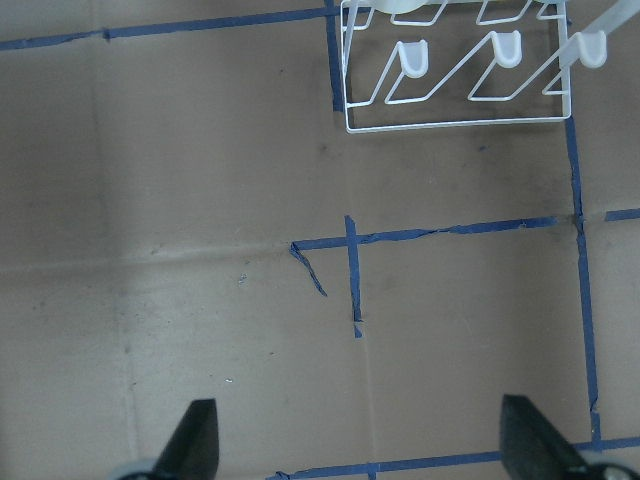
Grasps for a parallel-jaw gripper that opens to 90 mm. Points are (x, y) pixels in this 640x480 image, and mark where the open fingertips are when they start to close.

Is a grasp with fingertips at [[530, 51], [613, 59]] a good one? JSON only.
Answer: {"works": true}

